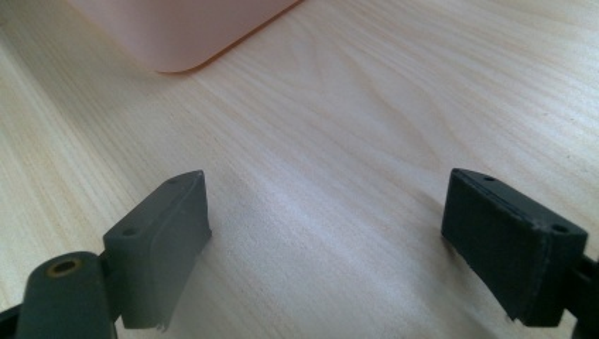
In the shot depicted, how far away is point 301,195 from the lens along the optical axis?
11.0 centimetres

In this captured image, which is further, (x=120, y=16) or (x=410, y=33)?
(x=410, y=33)

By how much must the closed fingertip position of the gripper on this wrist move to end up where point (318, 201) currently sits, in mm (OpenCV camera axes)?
(-2, 5, -3)

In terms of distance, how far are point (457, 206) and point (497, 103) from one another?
2.85 inches

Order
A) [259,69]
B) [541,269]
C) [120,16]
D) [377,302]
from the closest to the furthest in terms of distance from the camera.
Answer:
[541,269]
[377,302]
[120,16]
[259,69]

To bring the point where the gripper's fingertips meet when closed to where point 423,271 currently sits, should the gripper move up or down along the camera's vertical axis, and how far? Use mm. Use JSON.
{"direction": "down", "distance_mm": 26}

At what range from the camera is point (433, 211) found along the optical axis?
0.350 feet

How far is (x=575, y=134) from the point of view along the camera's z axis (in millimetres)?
121

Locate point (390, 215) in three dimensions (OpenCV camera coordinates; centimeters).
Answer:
(3.2, 1.6, 10.6)

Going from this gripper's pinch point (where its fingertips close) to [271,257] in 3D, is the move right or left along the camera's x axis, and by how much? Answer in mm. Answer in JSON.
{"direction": "left", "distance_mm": 18}

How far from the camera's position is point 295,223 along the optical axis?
0.345ft

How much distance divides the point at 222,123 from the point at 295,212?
0.162 ft

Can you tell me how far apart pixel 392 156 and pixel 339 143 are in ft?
0.07

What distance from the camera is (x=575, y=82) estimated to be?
0.440 ft

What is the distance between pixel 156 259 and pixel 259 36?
0.407 feet

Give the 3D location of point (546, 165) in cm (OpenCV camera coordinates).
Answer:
(9.3, -0.1, 11.5)

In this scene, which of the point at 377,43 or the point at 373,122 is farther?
the point at 377,43

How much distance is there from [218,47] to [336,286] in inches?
4.42

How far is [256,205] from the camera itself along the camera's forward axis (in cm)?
10.9

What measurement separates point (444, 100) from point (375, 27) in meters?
0.05

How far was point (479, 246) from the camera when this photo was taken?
78 millimetres

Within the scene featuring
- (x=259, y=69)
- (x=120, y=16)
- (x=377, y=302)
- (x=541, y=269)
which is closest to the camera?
(x=541, y=269)

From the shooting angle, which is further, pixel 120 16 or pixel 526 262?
pixel 120 16

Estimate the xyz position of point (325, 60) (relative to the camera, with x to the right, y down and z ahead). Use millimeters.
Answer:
(12, -51, 143)

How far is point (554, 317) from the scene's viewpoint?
0.07 meters

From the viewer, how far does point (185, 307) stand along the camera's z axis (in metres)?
0.09

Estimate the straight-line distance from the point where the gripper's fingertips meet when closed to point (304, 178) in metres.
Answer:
0.008
